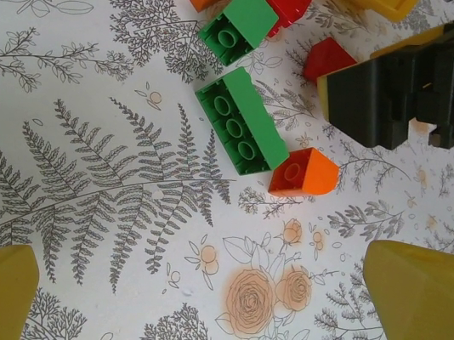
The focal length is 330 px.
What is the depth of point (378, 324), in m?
0.265
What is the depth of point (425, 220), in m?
0.331
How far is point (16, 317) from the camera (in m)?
0.085
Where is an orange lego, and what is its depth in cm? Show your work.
Pixel: (303, 173)
Edge pixels: (272, 173), (339, 170)
Size in the image = √((339 − 272)² + (173 − 170)²) = 67 px
Actual size ≈ 4.5 cm
Distance = focal length × actual size ÷ size in the image = 330 × 4.5 ÷ 67 = 22.2 cm
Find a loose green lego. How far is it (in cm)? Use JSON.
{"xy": [241, 127], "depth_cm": 20.1}
